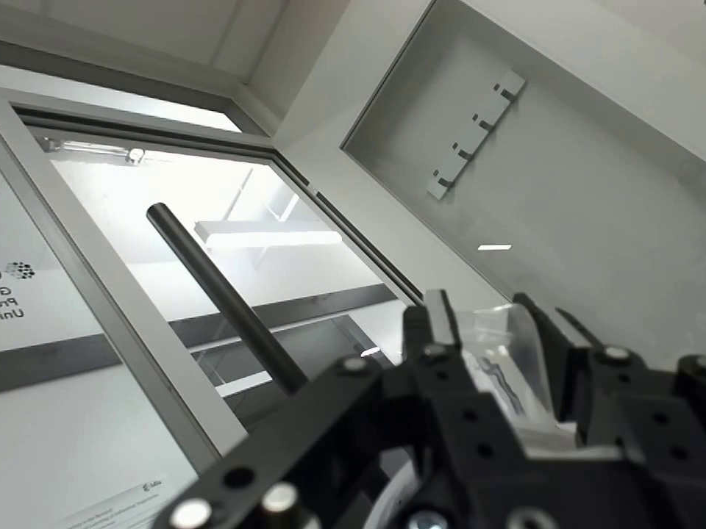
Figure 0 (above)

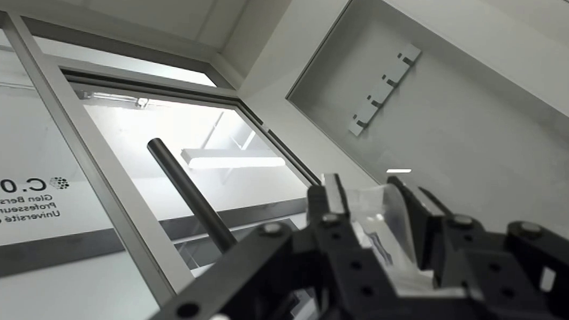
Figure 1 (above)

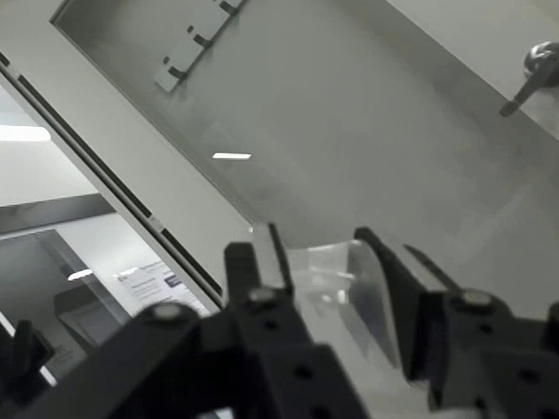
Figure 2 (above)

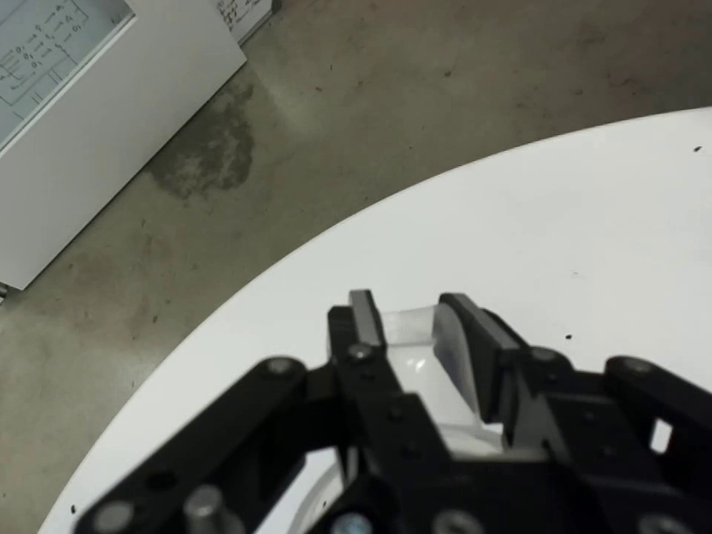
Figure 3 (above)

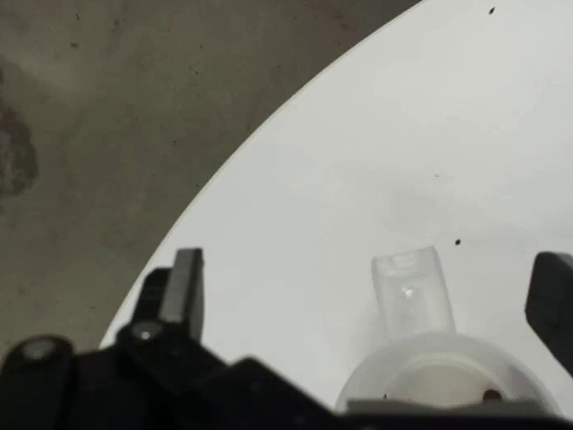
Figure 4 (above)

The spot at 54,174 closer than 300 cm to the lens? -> Yes.
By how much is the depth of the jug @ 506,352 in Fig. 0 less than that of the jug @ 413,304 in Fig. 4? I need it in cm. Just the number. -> 14.7
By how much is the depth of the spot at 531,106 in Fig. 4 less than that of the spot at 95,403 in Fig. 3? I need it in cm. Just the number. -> 95.0
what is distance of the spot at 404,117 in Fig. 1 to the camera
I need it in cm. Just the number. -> 176.5
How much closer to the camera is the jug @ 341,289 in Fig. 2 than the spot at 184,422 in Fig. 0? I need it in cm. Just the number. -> 103.2
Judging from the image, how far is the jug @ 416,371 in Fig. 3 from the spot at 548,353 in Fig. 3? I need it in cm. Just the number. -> 4.6
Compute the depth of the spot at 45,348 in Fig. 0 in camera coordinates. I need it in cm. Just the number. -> 96.2
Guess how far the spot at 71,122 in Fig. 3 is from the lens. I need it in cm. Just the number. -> 132.1
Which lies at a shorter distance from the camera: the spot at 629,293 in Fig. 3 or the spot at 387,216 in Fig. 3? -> spot at 629,293 in Fig. 3
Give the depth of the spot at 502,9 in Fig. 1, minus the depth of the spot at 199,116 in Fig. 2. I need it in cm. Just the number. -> -30.4
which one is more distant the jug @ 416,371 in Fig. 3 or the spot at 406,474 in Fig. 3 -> jug @ 416,371 in Fig. 3
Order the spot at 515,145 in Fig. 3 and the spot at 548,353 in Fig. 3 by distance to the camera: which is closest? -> spot at 548,353 in Fig. 3
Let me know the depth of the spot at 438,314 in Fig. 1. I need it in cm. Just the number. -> 9.0
